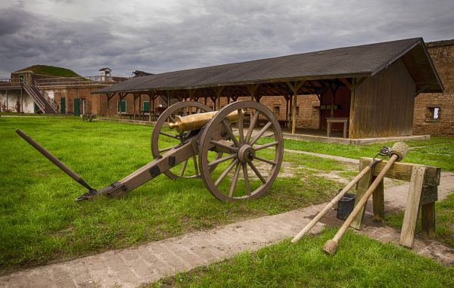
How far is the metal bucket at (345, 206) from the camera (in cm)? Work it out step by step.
Edges: (348, 193), (342, 220)
Real size ≈ 33.0 cm
Size in the image = √((348 − 342)² + (220 − 193)²) = 28 px
Focal length ≈ 310 px
Depth = focal length × real size ÷ size in the image = 310 × 33.0 ÷ 28 = 365.4 cm
